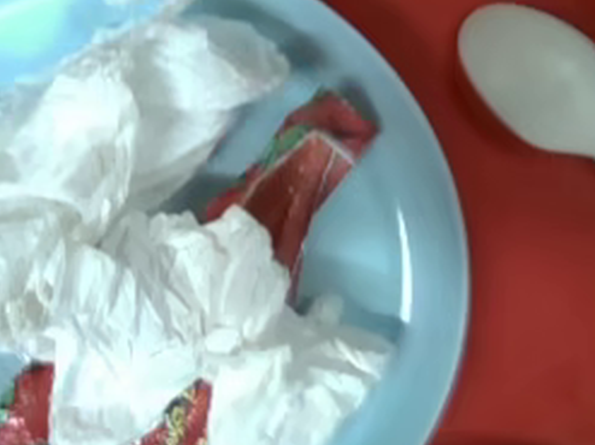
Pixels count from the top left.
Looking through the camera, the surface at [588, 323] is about 23 cm away.
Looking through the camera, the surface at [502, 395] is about 24 cm away.
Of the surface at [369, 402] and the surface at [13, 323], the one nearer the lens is the surface at [13, 323].
